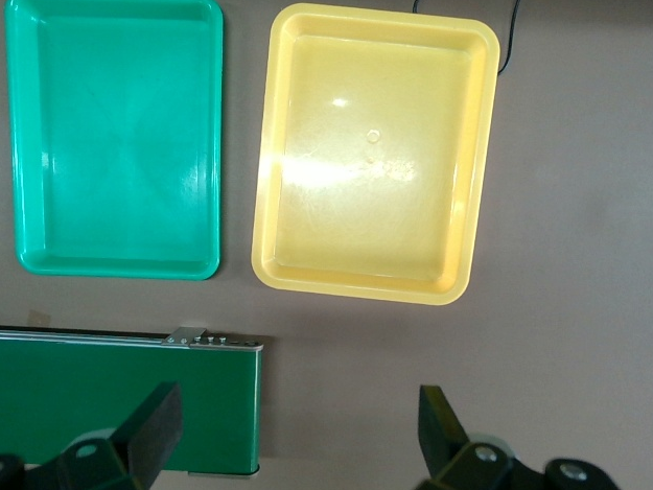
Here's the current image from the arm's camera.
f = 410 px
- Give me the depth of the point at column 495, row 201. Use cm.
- Roughly 50.3 cm from the viewpoint.
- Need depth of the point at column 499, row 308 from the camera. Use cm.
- Approximately 51.7 cm.
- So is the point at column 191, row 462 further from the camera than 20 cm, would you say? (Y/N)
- Y
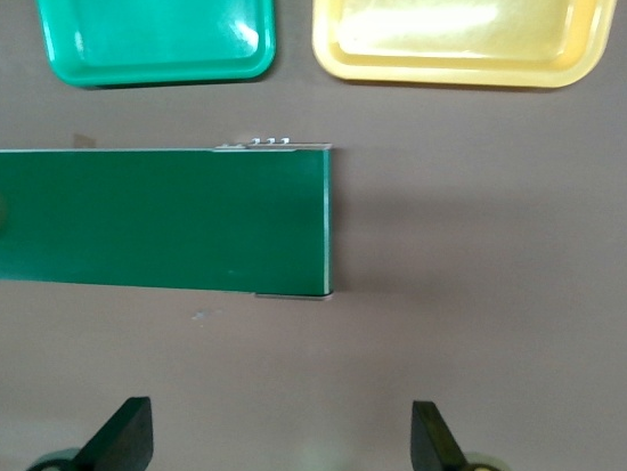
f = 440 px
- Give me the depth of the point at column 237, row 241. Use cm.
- Roughly 46.0 cm from the viewpoint.
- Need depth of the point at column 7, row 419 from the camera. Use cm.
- Approximately 68.6 cm.
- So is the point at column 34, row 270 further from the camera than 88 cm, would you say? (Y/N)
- N
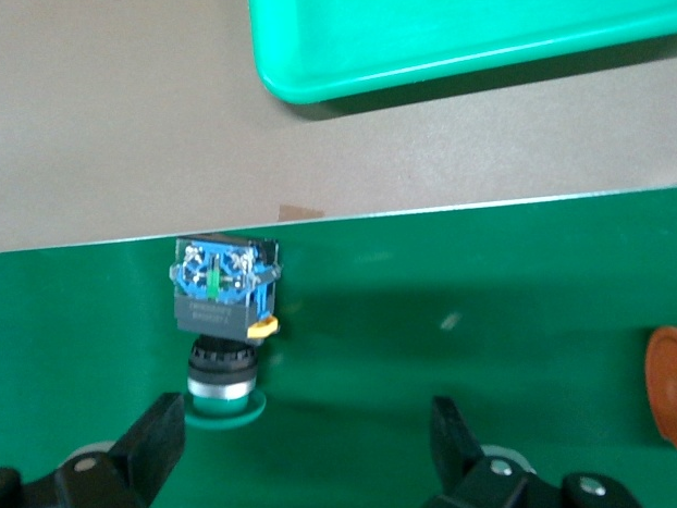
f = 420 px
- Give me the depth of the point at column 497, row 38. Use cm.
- Roughly 22.4 cm from the viewpoint.
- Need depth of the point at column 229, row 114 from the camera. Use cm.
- Approximately 26.9 cm.
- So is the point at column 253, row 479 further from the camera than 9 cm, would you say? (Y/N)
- Y
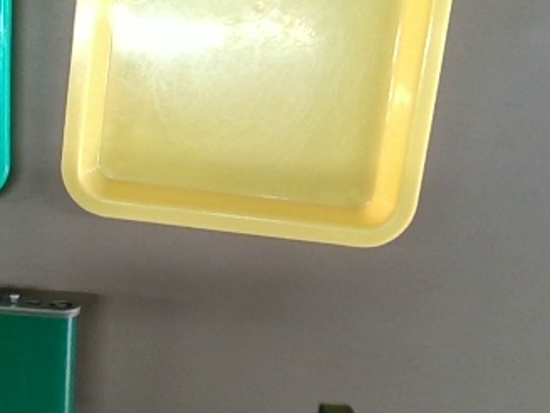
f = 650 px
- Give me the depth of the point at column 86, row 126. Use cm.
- Roughly 46.2 cm from the viewpoint.
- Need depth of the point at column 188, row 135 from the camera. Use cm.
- Approximately 49.4 cm.
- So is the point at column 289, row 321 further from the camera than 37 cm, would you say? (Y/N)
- Y
